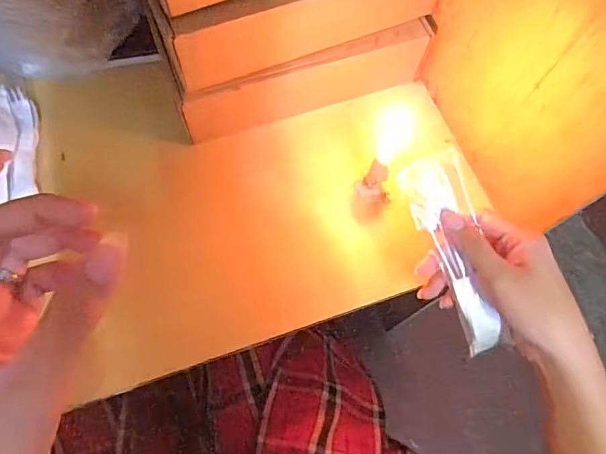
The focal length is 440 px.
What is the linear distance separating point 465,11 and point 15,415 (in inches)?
17.80

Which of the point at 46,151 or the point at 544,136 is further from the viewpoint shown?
the point at 46,151

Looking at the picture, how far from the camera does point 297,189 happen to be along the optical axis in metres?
0.48

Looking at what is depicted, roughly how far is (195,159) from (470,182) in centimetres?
30.2

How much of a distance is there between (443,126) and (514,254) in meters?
0.22

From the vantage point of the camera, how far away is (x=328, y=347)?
521mm

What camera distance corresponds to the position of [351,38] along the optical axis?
1.434 feet

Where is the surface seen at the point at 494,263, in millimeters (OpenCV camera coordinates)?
(134, 25, 315)

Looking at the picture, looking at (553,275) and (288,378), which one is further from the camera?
(288,378)

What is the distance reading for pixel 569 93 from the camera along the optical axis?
0.34m

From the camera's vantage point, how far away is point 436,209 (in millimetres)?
344

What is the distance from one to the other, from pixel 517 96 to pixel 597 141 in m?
0.09

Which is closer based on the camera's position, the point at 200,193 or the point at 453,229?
the point at 453,229

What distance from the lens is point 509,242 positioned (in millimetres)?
330

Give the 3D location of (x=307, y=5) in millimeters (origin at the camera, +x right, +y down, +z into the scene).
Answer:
(4, -212, 415)

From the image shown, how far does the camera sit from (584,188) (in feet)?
1.18

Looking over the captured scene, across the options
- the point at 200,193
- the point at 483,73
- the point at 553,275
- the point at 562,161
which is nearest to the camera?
the point at 553,275

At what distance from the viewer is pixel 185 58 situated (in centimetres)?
40.2

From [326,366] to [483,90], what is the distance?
325 millimetres

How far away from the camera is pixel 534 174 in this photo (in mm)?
404

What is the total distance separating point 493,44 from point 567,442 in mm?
324

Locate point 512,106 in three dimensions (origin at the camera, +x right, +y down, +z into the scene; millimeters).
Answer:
(189, -110, 404)

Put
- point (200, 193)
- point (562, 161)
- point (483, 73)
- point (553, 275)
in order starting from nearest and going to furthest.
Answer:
point (553, 275) < point (562, 161) < point (483, 73) < point (200, 193)
